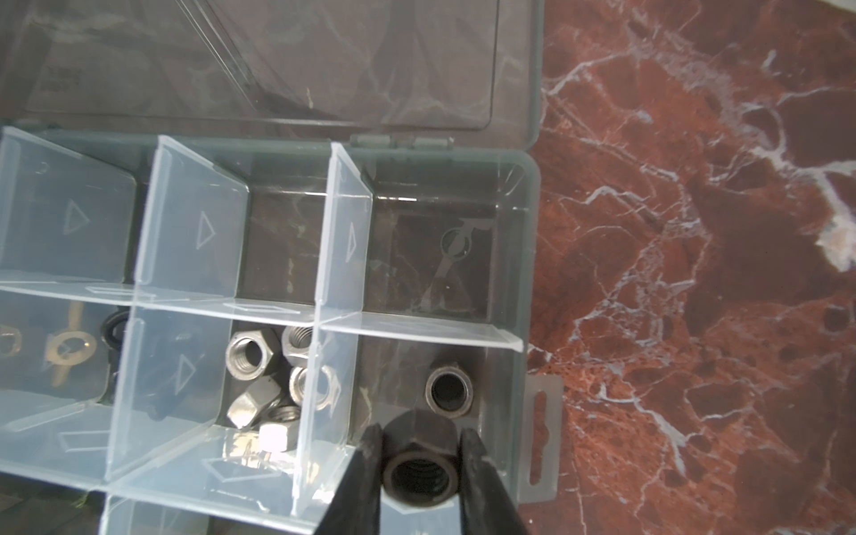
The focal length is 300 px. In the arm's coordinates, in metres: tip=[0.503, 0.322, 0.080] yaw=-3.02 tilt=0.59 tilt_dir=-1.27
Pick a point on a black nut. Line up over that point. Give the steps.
Black nut: at (420, 437)
Spot straight below the gripper: (413, 442)
Gap right in the picture ≈ 0.004 m
Gap up in the picture ≈ 0.005 m
Picture right, in the arm's axes = (cos(yaw), sin(yaw)) = (cos(-3.02), sin(-3.02)) = (-0.993, -0.121)
Picture up, in the arm's axes = (-sin(yaw), cos(yaw)) = (0.121, -0.993)
Move = gap right · picture right + gap up · picture up = 0.004 · (-0.993, -0.121) + 0.005 · (0.121, -0.993) = (-0.003, -0.005) m
Goal = tip + move = (0.503, 0.322) + (-0.003, -0.005) = (0.500, 0.317) m
Length of the move = √((-0.003)² + (-0.005)²) = 0.006 m
Lined up to begin with (within 0.02 m)? 0.006 < 0.02, so yes
